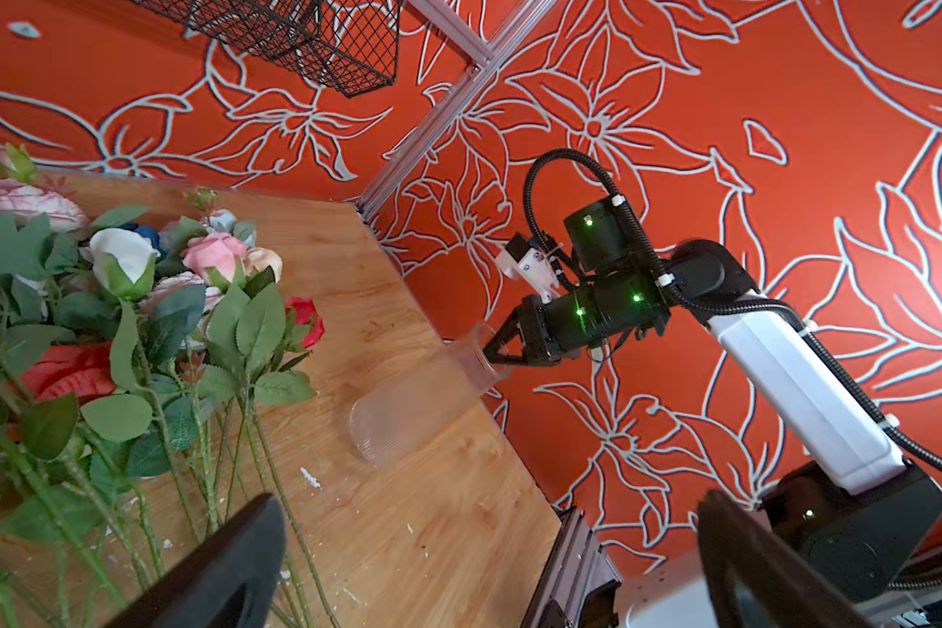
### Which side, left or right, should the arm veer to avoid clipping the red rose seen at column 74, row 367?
Right

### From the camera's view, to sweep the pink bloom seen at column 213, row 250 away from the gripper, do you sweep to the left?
Yes

